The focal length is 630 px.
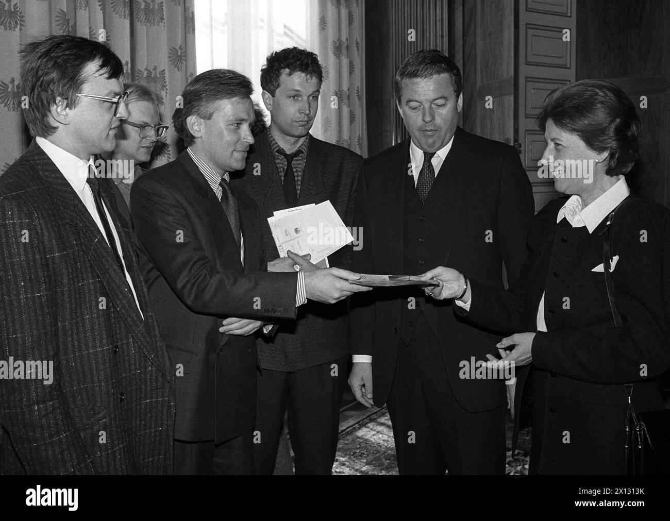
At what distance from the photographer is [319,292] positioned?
2273 millimetres

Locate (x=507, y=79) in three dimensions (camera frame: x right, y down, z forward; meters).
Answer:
(1.72, -1.80, 6.27)

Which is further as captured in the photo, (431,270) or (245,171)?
(245,171)

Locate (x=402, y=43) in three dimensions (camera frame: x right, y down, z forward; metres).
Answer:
(0.68, -2.17, 6.30)

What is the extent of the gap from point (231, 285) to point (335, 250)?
0.56m

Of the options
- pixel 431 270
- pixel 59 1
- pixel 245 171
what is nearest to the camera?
pixel 431 270

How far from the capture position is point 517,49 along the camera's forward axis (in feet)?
16.0

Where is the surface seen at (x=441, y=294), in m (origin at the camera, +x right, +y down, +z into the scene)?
(0.37, 0.12, 2.20)

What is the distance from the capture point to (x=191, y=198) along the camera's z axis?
224 cm

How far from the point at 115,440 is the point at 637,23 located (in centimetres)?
554

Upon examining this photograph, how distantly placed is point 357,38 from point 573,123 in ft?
15.1

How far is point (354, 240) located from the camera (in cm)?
259

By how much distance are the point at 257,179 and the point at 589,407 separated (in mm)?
1607

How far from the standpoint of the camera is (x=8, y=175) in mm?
1646

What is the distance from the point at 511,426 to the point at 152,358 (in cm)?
317

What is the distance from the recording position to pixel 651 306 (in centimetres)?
173

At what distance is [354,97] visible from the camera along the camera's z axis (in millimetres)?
6184

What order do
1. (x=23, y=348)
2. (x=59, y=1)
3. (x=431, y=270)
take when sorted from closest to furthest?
1. (x=23, y=348)
2. (x=431, y=270)
3. (x=59, y=1)

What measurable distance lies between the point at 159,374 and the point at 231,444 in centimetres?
57

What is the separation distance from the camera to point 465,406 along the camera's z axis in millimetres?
2295

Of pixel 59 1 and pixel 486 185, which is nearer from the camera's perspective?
pixel 486 185

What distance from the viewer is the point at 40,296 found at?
155 centimetres
